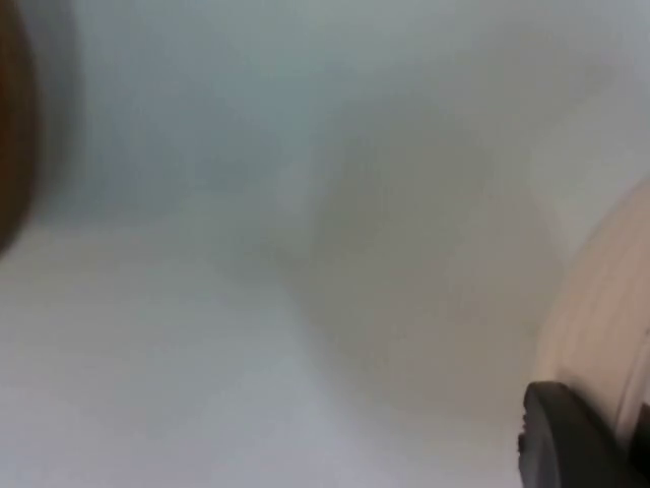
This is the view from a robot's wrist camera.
Operator: What's the 3D distance the spot at pixel <313, 394> to the spot at pixel <503, 451>? Use inches. Round it. Answer in JSON.
Robot: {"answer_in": 3}
Operator: Could you figure out which of the spot at pixel <503, 451> and the spot at pixel <192, 411> is farther away? Answer in JSON.
Robot: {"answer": "spot at pixel <503, 451>"}
Operator: Is the spot at pixel <141, 56> located more distant from the camera compared to the spot at pixel <497, 22>? Answer in JSON.
Robot: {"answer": false}
Operator: How far away does the spot at pixel <311, 288> sit from the point where this was shot? Use inches. Round it. Answer in JSON.
Robot: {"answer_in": 7}
